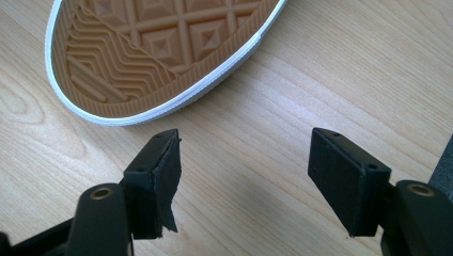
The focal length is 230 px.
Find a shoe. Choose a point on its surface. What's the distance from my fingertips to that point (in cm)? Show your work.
Where the fingertips would meet: at (244, 141), depth ~ 11.2 cm
Shoe: at (140, 53), depth ~ 11.5 cm
Forward = object depth - fingertip depth = 11.5 - 11.2 = 0.3 cm
Right of the fingertips ~ -5.1 cm
Down from the fingertips ~ -4.3 cm
Distance = sqrt(forward**2 + right**2 + down**2) = sqrt(0.3**2 + (-5.1)**2 + (-4.3)**2) = 6.7 cm
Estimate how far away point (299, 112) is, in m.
0.15
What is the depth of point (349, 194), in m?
0.07
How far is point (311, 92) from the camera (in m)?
0.16
